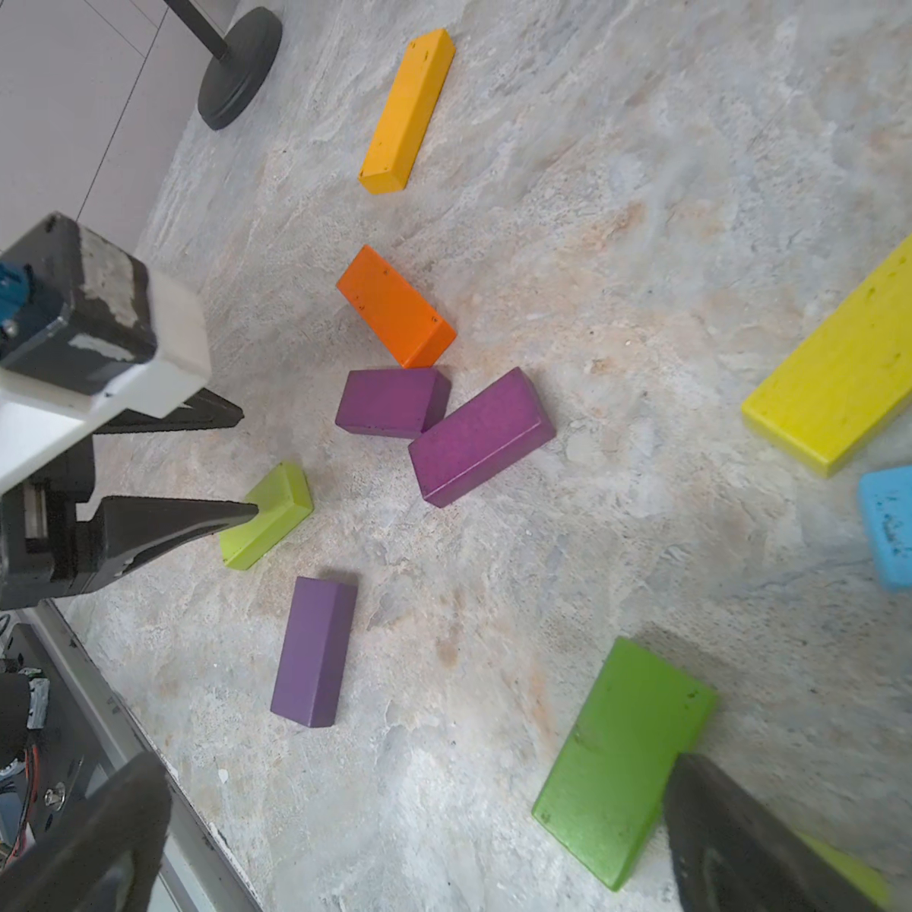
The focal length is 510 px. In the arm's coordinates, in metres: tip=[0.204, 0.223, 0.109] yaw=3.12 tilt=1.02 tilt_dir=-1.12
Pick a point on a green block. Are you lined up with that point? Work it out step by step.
Green block: at (617, 759)
Going straight down, the gripper lands at: (584, 751)
Error right in the image ≈ 0.009 m
Error up in the image ≈ -0.001 m
Image right, in the arm's axes = (cos(yaw), sin(yaw)) = (cos(3.12), sin(3.12)) = (-1.000, 0.022)
Image up, in the arm's axes = (-sin(yaw), cos(yaw)) = (-0.022, -1.000)
Move = error right * image right + error up * image up = 0.009 * (-1.000, 0.022) + (-0.001) * (-0.022, -1.000) = (-0.009, 0.001) m
Goal = tip + move = (0.204, 0.223) + (-0.009, 0.001) = (0.195, 0.224) m
Distance to move = sqrt((-0.009)^2 + 0.001^2) = 0.009 m
Lined up (within 0.02 m)? 0.009 < 0.02, so yes
